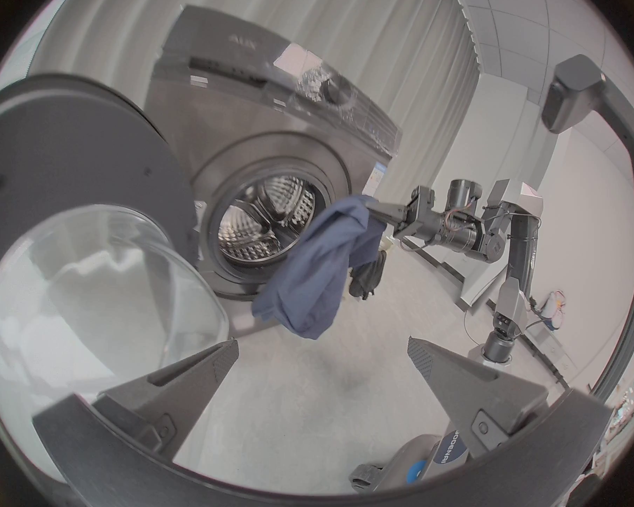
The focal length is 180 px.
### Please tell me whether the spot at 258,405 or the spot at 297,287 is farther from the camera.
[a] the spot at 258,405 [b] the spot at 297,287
a

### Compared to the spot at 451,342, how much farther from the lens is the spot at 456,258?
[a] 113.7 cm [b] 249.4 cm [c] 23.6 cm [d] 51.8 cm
a

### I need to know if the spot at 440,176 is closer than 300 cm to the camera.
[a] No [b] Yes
b

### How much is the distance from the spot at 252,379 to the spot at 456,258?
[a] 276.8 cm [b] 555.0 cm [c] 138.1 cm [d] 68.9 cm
a

